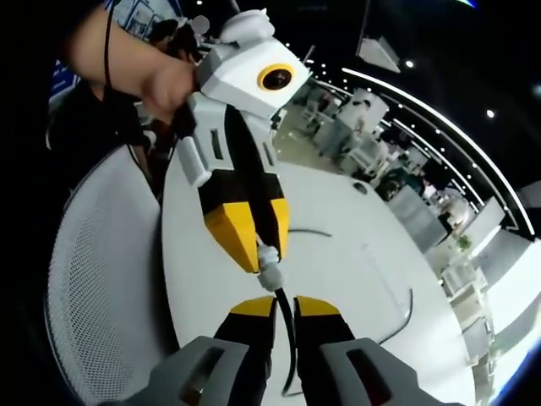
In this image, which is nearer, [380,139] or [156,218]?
[156,218]

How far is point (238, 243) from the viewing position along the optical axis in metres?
0.105

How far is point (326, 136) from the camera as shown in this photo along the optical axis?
3.612 metres

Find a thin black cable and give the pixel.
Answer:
(287,326)

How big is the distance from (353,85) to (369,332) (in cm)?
617.3

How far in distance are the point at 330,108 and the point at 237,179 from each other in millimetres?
5662

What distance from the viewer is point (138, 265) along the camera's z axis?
21.7cm

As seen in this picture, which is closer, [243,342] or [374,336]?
[243,342]

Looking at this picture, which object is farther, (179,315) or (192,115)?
(179,315)

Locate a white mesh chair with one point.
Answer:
(101, 279)

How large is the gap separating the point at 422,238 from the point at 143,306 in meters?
1.296

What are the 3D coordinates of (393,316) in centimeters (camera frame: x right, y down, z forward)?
(34.3, 31.8, 38.2)

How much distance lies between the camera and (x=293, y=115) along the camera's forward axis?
15.378ft

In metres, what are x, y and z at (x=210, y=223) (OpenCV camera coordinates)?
(-0.042, 0.008, 0.104)

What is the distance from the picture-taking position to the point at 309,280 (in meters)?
0.373

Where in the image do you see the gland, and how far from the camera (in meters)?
(268, 272), 0.113 meters

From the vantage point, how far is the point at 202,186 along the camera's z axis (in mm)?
106

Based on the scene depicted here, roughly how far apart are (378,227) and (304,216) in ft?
1.453

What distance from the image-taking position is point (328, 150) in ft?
11.742

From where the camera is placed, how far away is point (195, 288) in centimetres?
25.6
